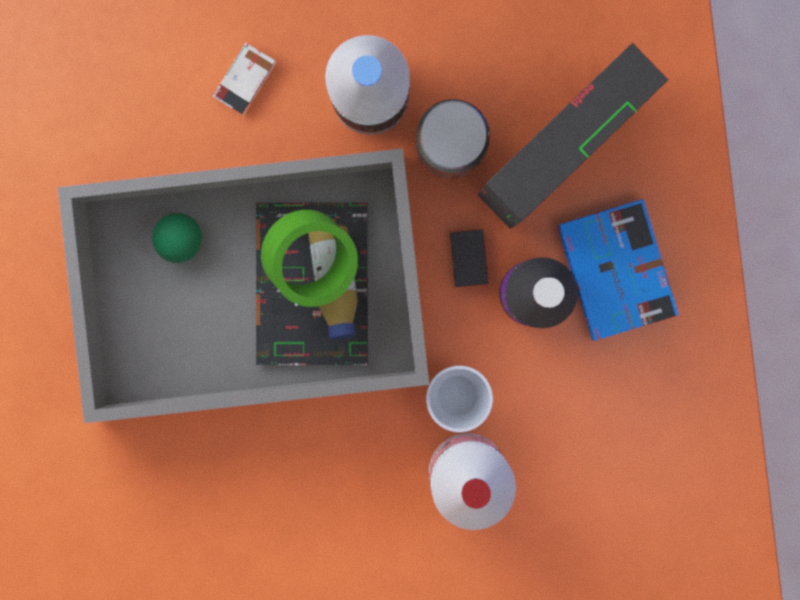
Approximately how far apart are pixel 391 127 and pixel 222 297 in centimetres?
27.4

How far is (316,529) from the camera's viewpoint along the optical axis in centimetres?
269.3

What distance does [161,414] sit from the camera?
2573 mm

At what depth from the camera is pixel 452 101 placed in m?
2.542

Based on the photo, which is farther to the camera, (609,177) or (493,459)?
(609,177)

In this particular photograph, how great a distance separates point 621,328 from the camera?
104.29 inches

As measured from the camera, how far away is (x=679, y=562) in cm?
269.3

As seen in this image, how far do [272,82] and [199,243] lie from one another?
0.675 ft

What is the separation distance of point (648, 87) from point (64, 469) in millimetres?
808

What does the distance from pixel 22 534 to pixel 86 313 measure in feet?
0.938

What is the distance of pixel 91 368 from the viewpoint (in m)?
2.584

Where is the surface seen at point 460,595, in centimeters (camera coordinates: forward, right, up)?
(269.3, 6.9, -33.8)

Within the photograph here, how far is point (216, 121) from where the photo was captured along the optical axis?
106.02 inches

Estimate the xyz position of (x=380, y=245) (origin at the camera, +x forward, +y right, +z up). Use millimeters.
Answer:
(2690, -22, 62)

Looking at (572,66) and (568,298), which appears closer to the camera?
(568,298)

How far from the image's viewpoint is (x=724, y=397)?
269.3 cm

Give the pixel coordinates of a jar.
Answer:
(452,138)

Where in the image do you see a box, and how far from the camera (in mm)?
(572, 136), 2423 mm
